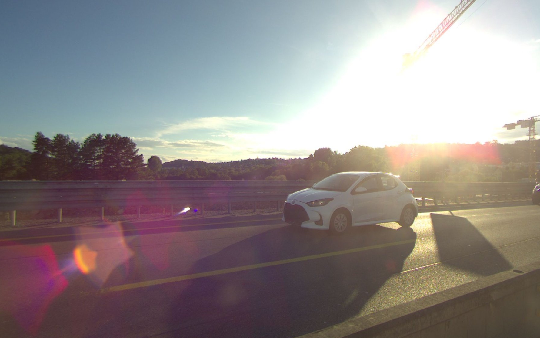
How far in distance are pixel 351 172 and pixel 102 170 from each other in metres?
78.2

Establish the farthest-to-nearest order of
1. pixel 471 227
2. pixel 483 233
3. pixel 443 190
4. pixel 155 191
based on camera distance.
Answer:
pixel 443 190
pixel 155 191
pixel 471 227
pixel 483 233

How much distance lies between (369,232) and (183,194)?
19.1ft

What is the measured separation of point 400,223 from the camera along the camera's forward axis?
8.51 m

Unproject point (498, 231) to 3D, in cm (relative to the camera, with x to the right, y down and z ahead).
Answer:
(596, 155, 780)

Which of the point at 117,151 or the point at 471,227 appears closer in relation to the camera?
the point at 471,227

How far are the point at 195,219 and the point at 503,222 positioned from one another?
30.7 ft

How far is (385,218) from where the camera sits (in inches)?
312

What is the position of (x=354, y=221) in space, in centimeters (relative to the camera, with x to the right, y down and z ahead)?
(205, 124, 731)

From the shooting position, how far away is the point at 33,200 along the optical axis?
7.85 metres

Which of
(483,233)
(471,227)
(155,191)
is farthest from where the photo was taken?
(155,191)

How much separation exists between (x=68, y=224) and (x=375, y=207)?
25.7 ft

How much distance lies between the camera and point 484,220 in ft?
31.4

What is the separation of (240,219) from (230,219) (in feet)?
0.96

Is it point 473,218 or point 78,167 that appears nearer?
point 473,218

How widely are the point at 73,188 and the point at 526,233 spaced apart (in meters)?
12.1

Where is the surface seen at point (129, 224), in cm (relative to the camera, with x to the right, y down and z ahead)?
(-358, 135, 756)

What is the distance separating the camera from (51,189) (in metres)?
8.01

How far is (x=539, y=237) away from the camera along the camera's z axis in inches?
282

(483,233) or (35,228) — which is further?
(483,233)

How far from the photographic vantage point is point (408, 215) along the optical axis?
8397 millimetres

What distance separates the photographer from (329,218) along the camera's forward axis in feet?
24.2

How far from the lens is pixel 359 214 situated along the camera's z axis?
7418 millimetres
